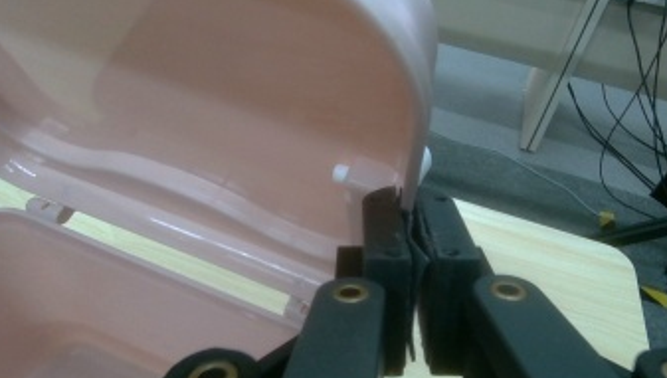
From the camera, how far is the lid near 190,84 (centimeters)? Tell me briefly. Roughly 17.7 centimeters.
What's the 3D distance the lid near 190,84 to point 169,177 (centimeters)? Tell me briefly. Best guess: 4.8 centimeters.
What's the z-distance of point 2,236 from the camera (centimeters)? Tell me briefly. Approximately 23.7 centimeters.
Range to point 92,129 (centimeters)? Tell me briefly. 21.2 centimeters from the camera.
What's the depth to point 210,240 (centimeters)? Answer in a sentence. I'd say 20.1 centimeters.
